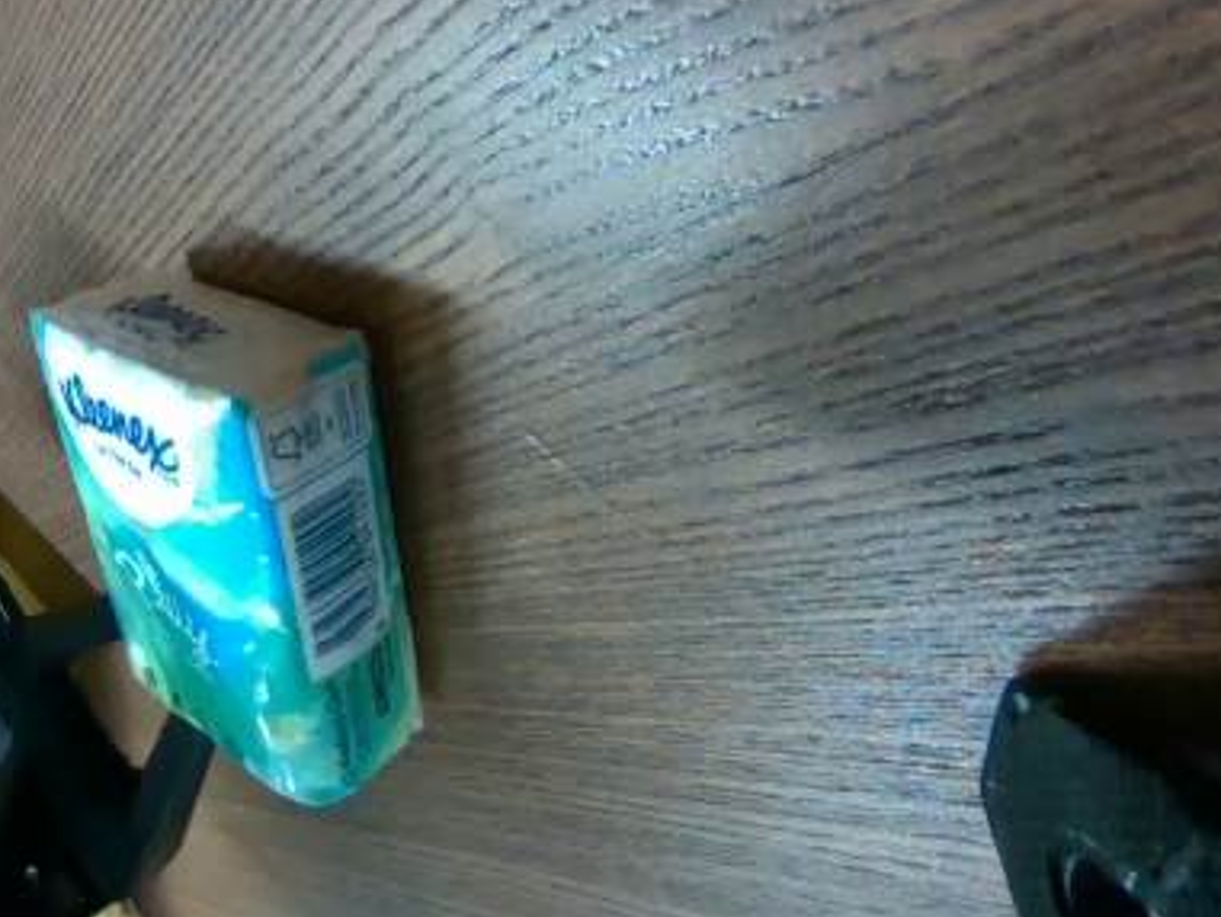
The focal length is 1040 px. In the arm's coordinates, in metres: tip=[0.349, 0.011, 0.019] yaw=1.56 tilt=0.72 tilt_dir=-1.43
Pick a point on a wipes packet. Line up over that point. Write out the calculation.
Wipes packet: at (213, 392)
Going straight down, the gripper lands at: (676, 550)
Offset right in the picture ≈ -0.050 m
Offset up in the picture ≈ 0.010 m
Picture right, in the arm's axes = (cos(yaw), sin(yaw)) = (cos(1.56), sin(1.56)) = (0.011, 1.000)
Picture up, in the arm's axes = (-sin(yaw), cos(yaw)) = (-1.000, 0.011)
Move = offset right · picture right + offset up · picture up = -0.050 · (0.011, 1.000) + 0.010 · (-1.000, 0.011) = (-0.011, -0.050) m
Goal = tip + move = (0.349, 0.011) + (-0.011, -0.050) = (0.338, -0.039) m
Distance to move = √((-0.011)² + (-0.050)²) = 0.051 m
Lined up before the move (within 0.02 m)? 0.051 ≥ 0.02, so no
